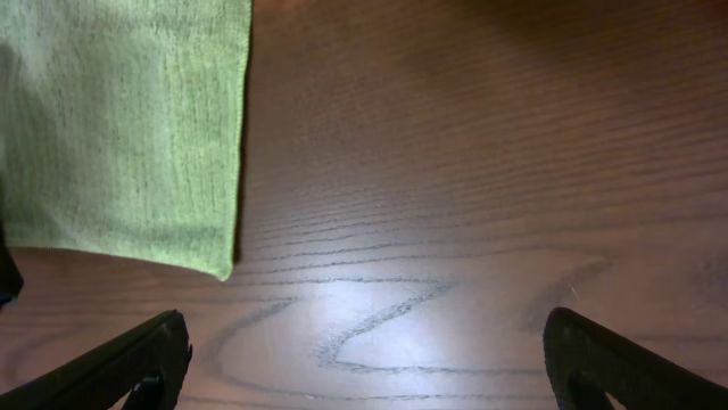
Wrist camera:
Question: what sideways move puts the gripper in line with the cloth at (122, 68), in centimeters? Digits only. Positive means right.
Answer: -16

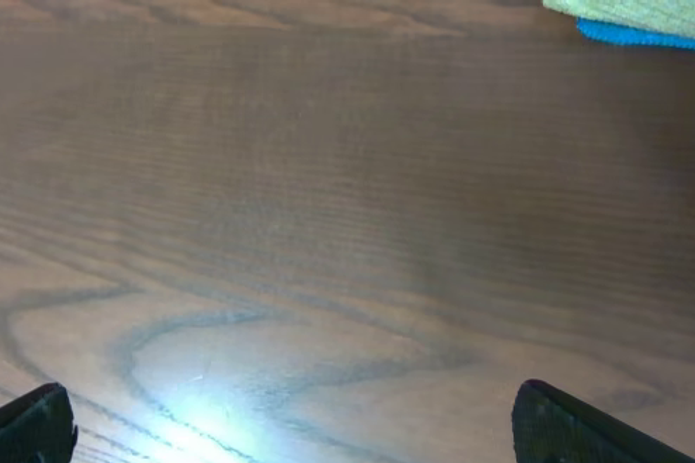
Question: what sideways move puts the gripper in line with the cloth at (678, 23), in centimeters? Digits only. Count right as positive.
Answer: +19

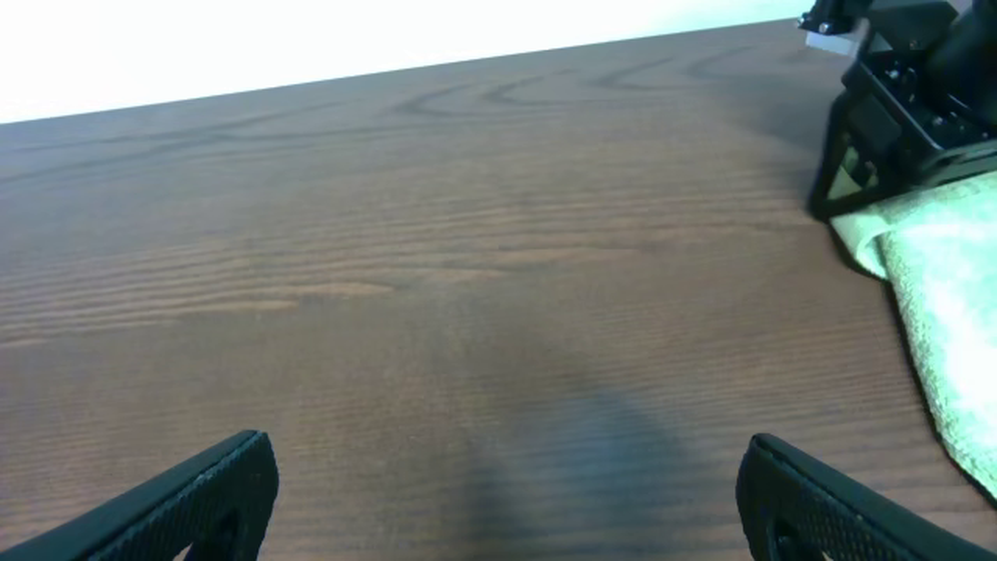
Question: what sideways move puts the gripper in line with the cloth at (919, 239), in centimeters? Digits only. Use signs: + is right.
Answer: +24

